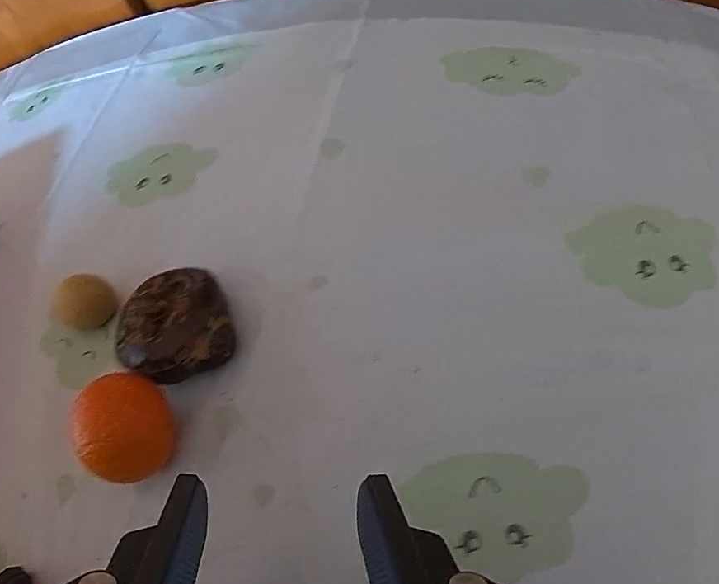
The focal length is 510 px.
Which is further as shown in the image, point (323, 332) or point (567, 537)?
point (323, 332)

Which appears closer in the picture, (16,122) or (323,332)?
(323,332)

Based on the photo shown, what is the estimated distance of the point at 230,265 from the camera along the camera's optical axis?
0.209 metres

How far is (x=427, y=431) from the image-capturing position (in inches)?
6.33

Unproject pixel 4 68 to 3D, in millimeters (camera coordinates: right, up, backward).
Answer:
(-393, 279, -441)

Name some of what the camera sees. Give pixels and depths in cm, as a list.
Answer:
- orange citrus fruit [122,428]: 14.8 cm

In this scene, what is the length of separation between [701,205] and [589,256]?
0.066m

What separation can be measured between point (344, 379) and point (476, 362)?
0.046m

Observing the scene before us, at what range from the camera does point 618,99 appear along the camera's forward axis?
8.58 inches

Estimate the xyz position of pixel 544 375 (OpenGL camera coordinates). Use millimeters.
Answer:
(64, -27, -163)

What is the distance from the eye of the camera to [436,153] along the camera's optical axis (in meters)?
0.218

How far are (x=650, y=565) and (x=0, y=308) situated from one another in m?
0.318

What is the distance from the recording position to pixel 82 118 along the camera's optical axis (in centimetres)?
29.8

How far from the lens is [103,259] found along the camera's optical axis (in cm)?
22.7

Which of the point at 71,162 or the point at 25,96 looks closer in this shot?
the point at 71,162

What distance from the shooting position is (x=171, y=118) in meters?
0.271

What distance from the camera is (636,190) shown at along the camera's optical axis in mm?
191

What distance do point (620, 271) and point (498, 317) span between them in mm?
54
